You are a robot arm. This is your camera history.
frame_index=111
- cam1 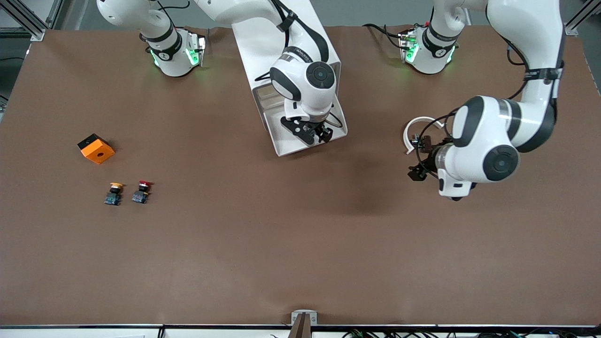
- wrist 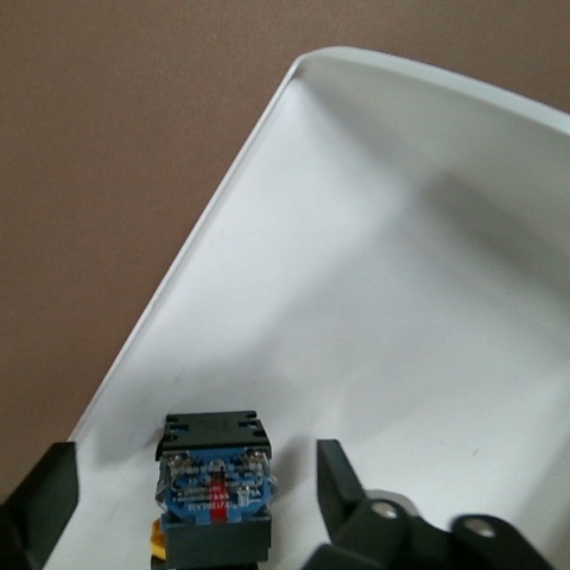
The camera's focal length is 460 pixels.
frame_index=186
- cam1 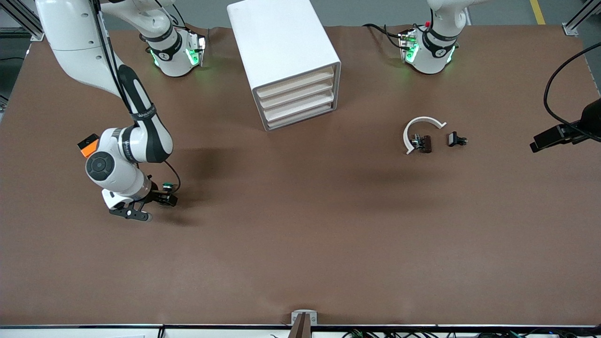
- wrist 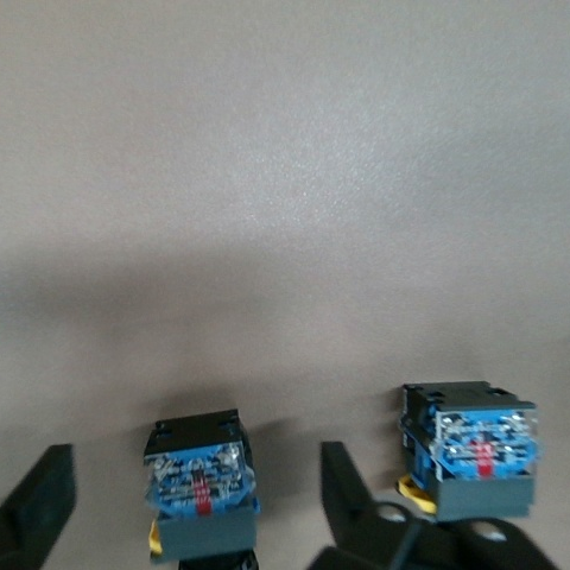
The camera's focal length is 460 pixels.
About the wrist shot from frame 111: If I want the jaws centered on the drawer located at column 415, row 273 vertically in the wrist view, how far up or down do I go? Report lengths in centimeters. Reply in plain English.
The TCP, moving up or down in the tool frame to center on the drawer located at column 415, row 273, needs to go 6.3 cm up.
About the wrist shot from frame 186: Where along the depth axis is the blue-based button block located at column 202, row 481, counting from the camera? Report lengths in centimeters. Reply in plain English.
From the look of it, the blue-based button block located at column 202, row 481 is 14.7 cm from the camera.
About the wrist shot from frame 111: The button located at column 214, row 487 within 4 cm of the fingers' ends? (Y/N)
Y.
